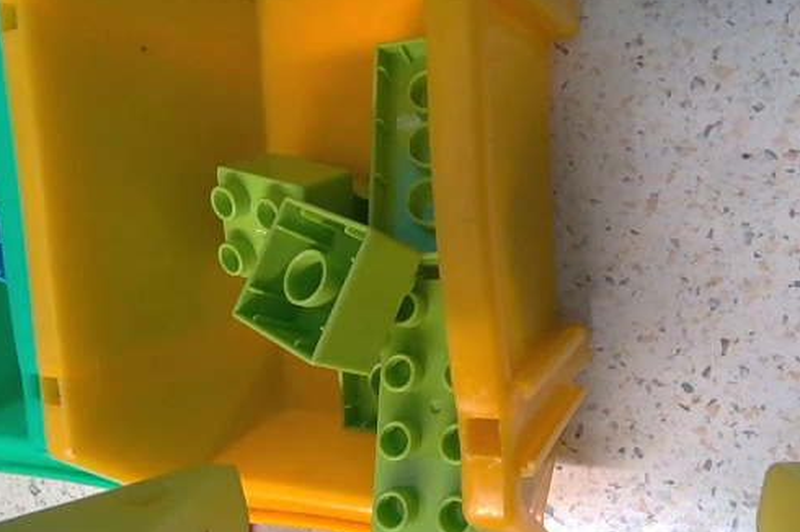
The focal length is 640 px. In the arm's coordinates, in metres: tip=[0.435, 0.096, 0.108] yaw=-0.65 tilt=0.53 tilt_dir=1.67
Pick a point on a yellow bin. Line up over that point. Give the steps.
Yellow bin: at (200, 7)
Spot straight below the gripper: (624, 352)
Offset right in the picture: about -0.119 m
Offset up in the picture: about 0.103 m
Picture right, in the arm's axes = (cos(yaw), sin(yaw)) = (cos(-0.65), sin(-0.65)) = (0.796, -0.605)
Picture up, in the arm's axes = (-sin(yaw), cos(yaw)) = (0.605, 0.796)
Move = offset right * picture right + offset up * picture up = -0.119 * (0.796, -0.605) + 0.103 * (0.605, 0.796) = (-0.032, 0.154) m
Target = tip + move = (0.435, 0.096) + (-0.032, 0.154) = (0.403, 0.250) m
Length of the move = sqrt((-0.032)^2 + 0.154^2) = 0.157 m
Lined up already (within 0.02 m)? 0.157 >= 0.02, so no
